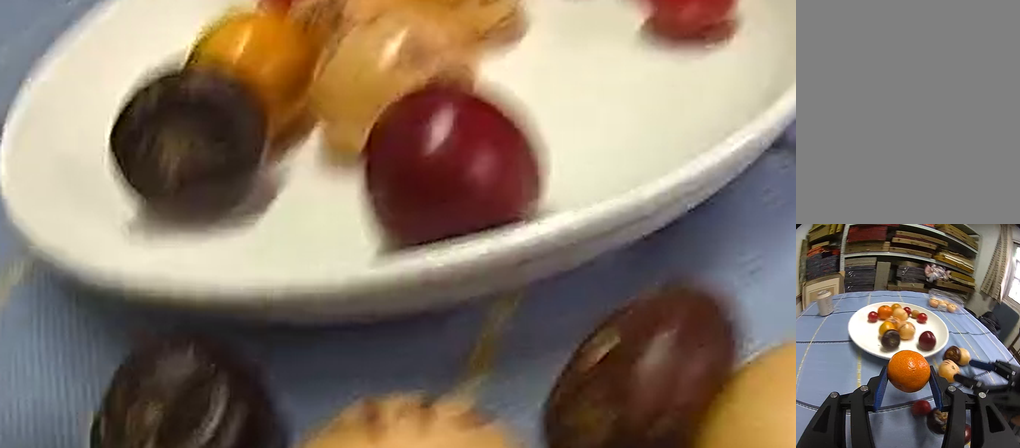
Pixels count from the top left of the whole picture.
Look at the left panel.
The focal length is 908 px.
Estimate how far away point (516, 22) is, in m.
0.293
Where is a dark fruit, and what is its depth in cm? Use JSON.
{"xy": [639, 397], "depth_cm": 14.5}
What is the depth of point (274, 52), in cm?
24.0
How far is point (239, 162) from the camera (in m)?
0.221
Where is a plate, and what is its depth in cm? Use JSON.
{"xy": [56, 198], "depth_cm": 23.2}
